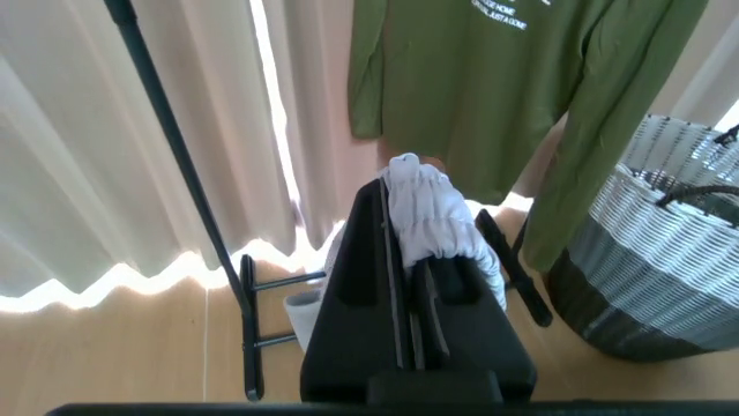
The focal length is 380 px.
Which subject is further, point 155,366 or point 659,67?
point 155,366

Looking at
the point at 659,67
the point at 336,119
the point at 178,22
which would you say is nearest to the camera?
the point at 659,67

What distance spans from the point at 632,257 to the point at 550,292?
0.35 meters

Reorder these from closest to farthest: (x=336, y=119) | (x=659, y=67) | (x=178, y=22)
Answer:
(x=659, y=67) < (x=178, y=22) < (x=336, y=119)

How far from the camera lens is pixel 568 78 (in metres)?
0.54

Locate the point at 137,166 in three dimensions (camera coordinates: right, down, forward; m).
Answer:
(-0.471, -0.082, 0.786)

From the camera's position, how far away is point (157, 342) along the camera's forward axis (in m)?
0.98

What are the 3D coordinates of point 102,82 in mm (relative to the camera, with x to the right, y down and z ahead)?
(-452, -214, 651)

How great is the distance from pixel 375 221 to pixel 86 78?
73.0cm

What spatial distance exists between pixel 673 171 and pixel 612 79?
528 mm

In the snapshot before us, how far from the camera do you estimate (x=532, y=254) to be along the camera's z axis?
0.77 metres

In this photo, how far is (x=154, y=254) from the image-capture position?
0.98 m

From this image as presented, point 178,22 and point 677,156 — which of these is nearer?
point 178,22

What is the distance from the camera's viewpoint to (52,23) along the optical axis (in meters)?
0.56

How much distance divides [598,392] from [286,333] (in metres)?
0.76

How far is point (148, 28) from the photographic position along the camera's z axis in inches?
24.01

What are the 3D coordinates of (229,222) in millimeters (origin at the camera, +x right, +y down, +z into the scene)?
(-348, 41, 977)

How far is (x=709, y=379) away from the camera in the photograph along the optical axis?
0.88m

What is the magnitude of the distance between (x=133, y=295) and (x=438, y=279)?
47.04 inches

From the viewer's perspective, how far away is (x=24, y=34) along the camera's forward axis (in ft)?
1.80

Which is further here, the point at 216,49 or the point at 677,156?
the point at 677,156

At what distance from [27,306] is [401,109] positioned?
3.640 feet

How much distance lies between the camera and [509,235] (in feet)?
3.75
